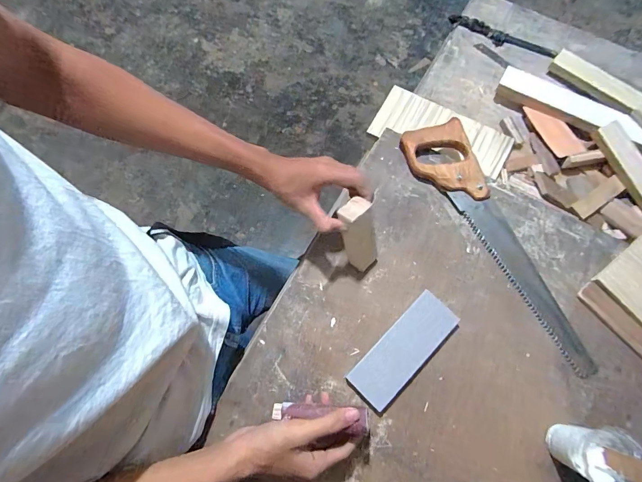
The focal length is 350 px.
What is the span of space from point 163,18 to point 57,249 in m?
2.018

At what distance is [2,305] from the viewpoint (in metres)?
0.208

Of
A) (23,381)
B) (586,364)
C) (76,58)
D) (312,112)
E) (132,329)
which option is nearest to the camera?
(23,381)

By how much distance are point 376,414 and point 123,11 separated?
91.01 inches

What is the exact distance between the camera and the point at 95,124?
389 millimetres

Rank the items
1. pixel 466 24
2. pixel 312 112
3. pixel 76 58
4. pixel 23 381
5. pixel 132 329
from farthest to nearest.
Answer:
pixel 312 112
pixel 466 24
pixel 76 58
pixel 132 329
pixel 23 381

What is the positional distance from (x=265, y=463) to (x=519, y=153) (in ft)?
2.072

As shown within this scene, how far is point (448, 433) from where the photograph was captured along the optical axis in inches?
18.48

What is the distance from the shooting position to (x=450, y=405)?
478mm

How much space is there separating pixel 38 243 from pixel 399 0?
205.0 cm

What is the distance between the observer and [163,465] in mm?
354

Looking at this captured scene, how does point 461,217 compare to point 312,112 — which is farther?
point 312,112

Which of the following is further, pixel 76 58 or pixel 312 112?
pixel 312 112

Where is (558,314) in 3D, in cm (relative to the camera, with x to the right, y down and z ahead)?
(34.4, 10.7, 51.3)

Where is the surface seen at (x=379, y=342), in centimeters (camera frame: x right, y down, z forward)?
(8.2, 14.3, 49.8)

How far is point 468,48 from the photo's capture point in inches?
28.53

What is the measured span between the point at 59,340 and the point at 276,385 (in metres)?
0.302

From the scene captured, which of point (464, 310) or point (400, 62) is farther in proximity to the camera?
point (400, 62)

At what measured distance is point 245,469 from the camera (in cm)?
35.3

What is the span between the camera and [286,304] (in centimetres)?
52.3

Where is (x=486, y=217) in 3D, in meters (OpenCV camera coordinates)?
(0.256, -0.037, 0.550)

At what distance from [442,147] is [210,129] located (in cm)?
37.6

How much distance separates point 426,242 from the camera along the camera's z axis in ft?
1.795
